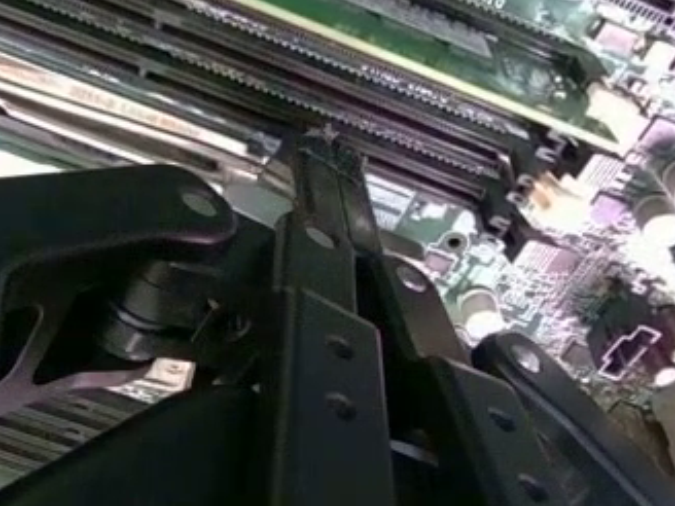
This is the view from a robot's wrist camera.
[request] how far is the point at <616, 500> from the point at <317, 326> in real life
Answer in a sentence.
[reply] That's roughly 0.045m.
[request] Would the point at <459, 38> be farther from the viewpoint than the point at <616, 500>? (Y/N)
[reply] Y
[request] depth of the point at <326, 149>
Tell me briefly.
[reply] Around 0.154m.
